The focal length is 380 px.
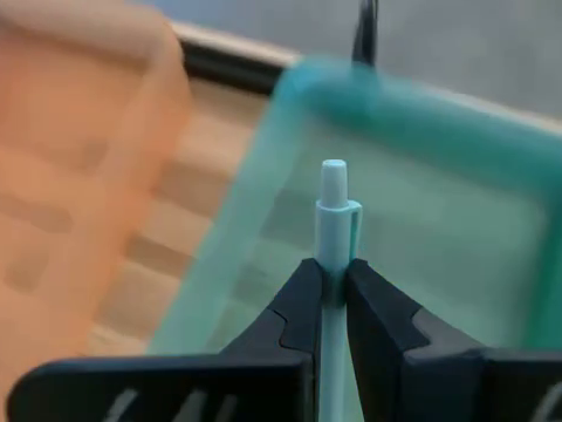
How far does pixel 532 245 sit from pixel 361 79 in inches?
5.95

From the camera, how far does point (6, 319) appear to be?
256mm

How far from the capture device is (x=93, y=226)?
26.8 centimetres

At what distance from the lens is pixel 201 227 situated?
26.0 centimetres

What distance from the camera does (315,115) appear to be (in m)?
0.26

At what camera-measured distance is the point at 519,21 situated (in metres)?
1.26

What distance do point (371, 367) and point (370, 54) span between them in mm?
219

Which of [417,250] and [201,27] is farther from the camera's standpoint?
[201,27]

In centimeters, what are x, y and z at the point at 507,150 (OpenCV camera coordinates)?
(13.4, -3.6, 21.7)

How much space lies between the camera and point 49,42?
0.31 m

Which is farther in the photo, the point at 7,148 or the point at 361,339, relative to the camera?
the point at 7,148

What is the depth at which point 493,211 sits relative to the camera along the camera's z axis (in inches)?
9.51

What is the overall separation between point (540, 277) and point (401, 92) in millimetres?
143

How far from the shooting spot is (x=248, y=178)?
238 millimetres

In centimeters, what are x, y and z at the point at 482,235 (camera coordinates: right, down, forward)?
(13.1, 1.6, 23.8)

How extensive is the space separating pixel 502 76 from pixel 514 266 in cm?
123.1
